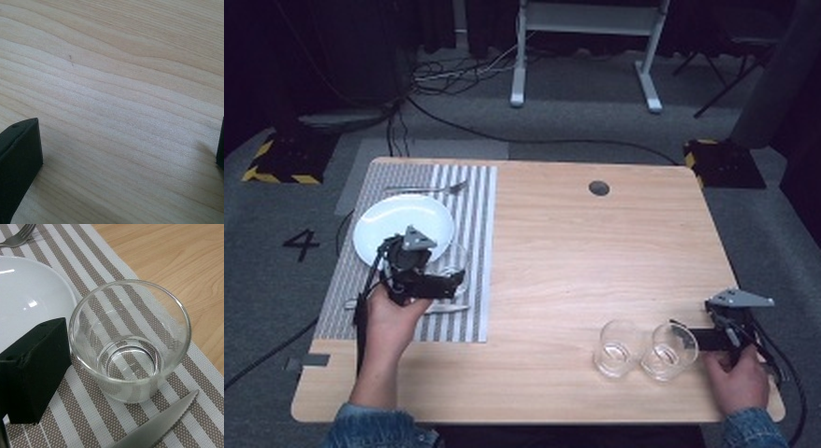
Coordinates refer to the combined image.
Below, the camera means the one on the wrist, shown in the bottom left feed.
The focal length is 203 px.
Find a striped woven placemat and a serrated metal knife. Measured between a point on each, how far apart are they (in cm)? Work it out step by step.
Striped woven placemat: at (216, 406), depth ≈ 18.4 cm
Serrated metal knife: at (161, 422), depth ≈ 17.1 cm
Difference across the image ≈ 5.2 cm
Depth difference = 18.4 - 17.1 = 1.3 cm
Total distance = sqrt(difference across the image^2 + depth difference^2) = sqrt(5.2^2 + 1.3^2) = 5.4 cm
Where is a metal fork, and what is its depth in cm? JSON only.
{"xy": [14, 241], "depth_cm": 27.7}
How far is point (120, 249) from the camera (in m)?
0.281
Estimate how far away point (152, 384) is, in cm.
13.0
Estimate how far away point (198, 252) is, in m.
0.283
